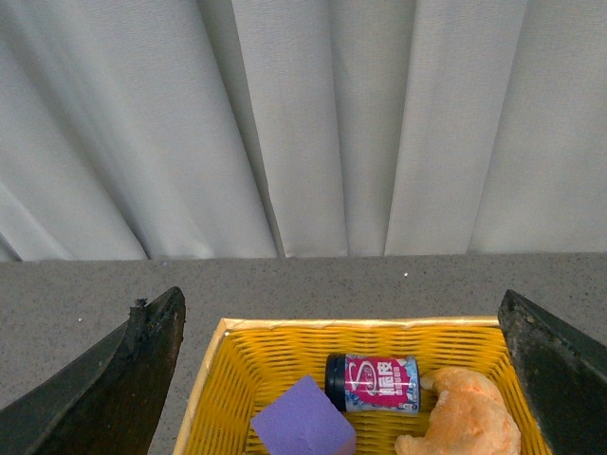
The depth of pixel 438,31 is 26.6 cm.
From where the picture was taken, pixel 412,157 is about 34.5 cm away.
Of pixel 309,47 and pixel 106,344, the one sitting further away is pixel 309,47.
